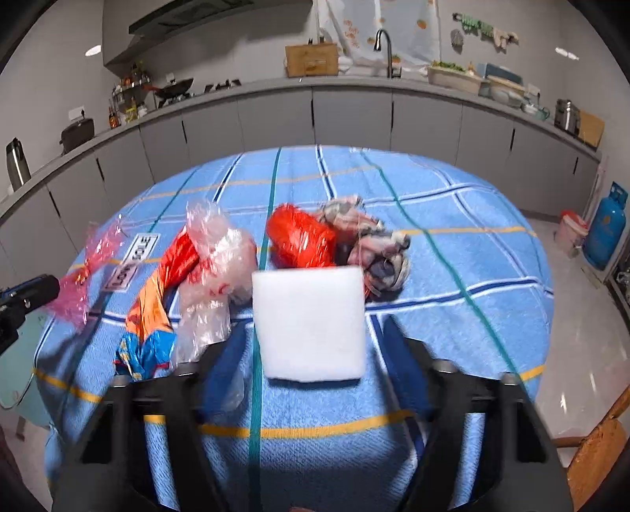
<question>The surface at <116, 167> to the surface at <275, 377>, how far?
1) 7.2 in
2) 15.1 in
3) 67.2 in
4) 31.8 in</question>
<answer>3</answer>
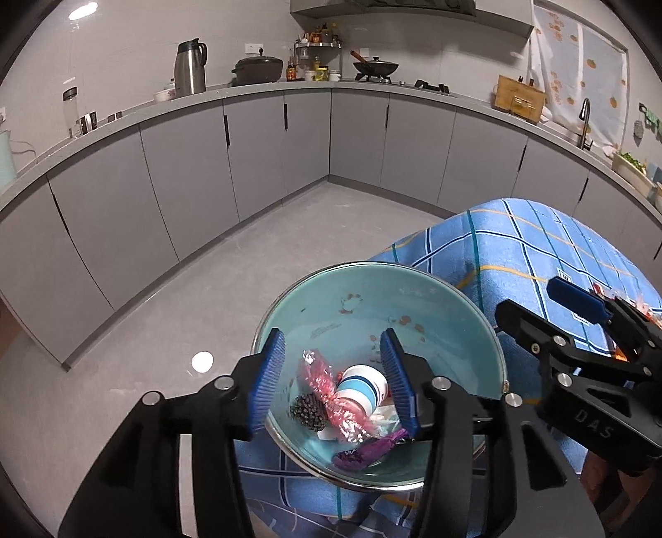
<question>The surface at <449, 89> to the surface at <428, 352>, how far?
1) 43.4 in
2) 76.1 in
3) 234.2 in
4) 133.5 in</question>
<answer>2</answer>
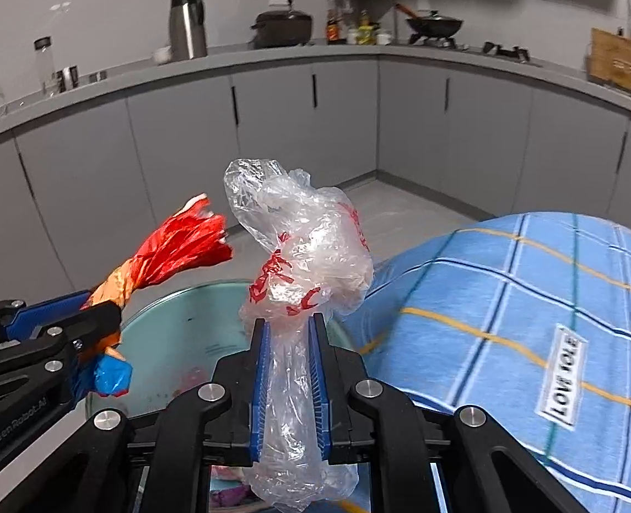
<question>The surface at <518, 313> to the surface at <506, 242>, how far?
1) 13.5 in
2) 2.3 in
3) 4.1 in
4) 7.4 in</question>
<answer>3</answer>
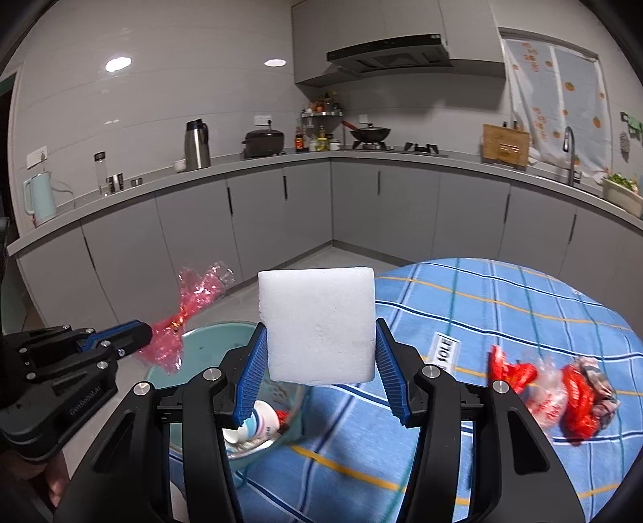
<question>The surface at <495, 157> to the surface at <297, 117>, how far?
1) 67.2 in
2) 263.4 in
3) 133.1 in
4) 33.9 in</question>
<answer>1</answer>
